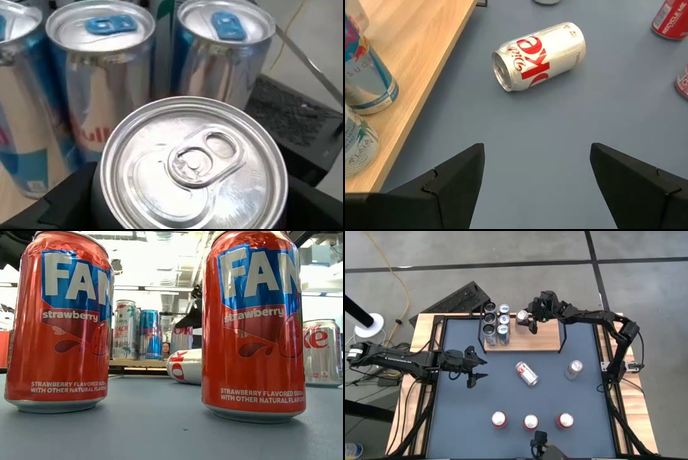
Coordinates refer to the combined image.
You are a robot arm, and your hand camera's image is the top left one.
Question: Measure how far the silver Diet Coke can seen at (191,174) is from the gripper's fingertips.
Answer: ~28 mm

